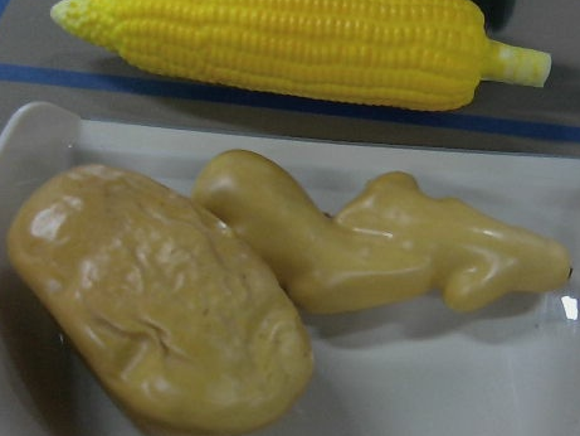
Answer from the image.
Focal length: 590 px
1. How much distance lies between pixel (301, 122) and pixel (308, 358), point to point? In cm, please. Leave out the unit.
13.3
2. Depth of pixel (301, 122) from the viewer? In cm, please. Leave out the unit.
26.0
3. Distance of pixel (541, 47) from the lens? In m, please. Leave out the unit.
0.297
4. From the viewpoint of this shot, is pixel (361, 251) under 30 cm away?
Yes
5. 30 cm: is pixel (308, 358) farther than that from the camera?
No
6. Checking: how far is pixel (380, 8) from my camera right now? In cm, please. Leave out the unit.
23.0
